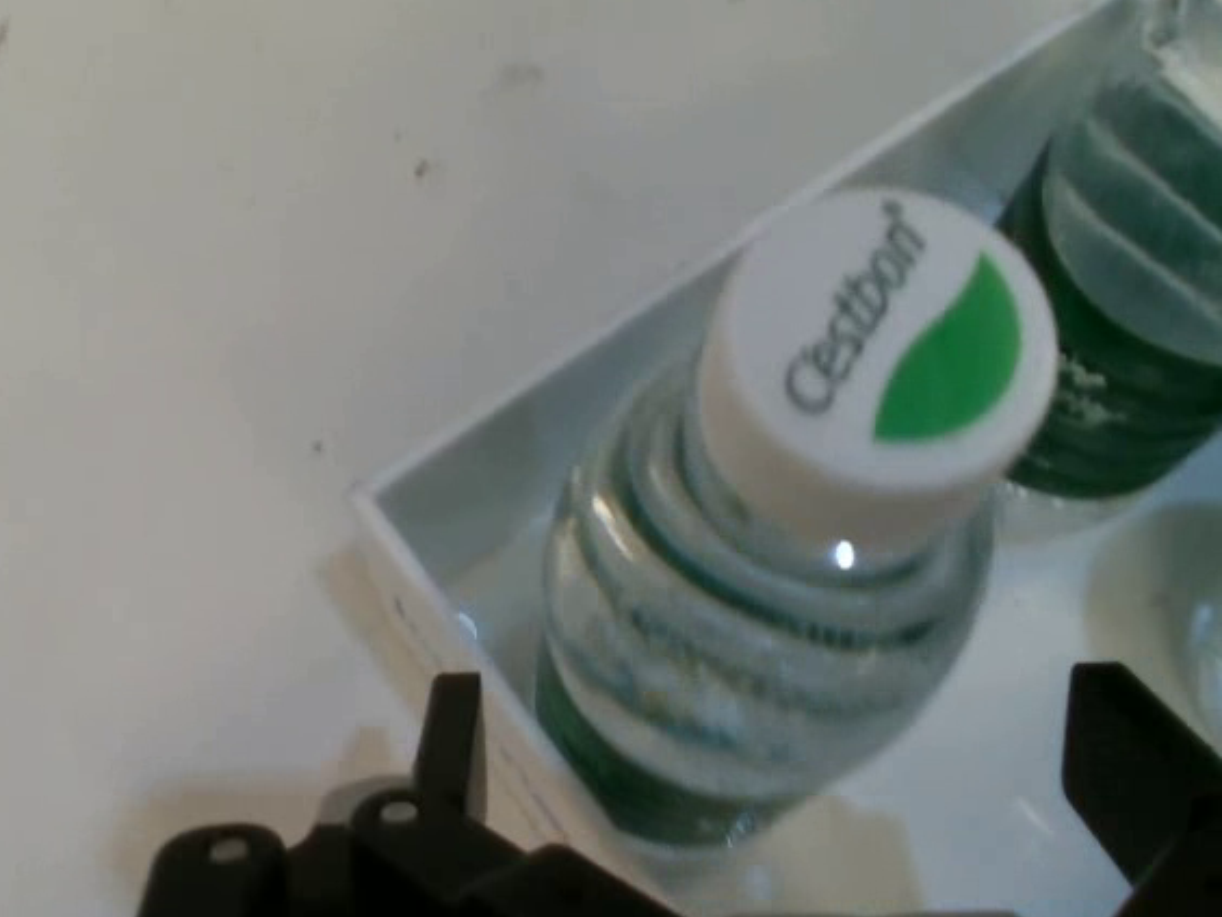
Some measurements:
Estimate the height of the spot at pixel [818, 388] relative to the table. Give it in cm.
Roughly 19.2 centimeters.
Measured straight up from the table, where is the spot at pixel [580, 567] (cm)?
Roughly 13.2 centimeters.
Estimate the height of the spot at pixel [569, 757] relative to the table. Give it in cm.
Roughly 7.7 centimeters.
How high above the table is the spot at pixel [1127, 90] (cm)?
Roughly 12.8 centimeters.
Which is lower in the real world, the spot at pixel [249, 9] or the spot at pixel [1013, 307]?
The spot at pixel [249, 9].
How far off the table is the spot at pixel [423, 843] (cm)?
Roughly 17.6 centimeters.
